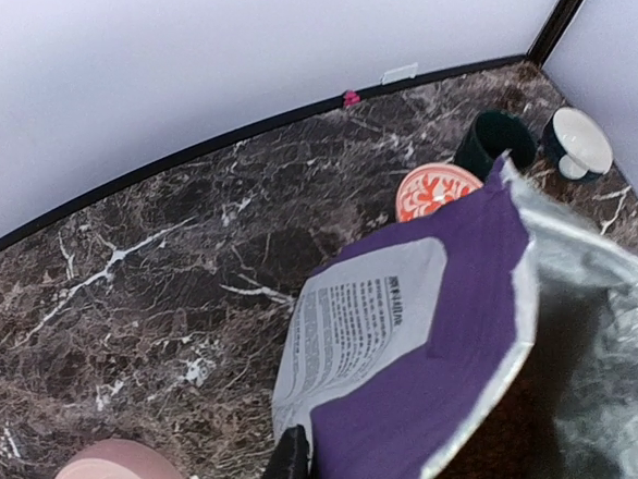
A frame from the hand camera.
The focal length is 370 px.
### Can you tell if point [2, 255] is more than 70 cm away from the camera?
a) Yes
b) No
b) No

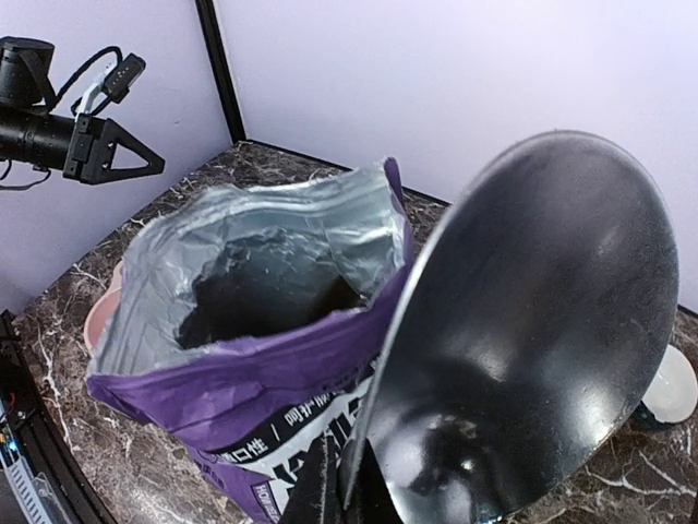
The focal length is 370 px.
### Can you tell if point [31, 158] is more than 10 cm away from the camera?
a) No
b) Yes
b) Yes

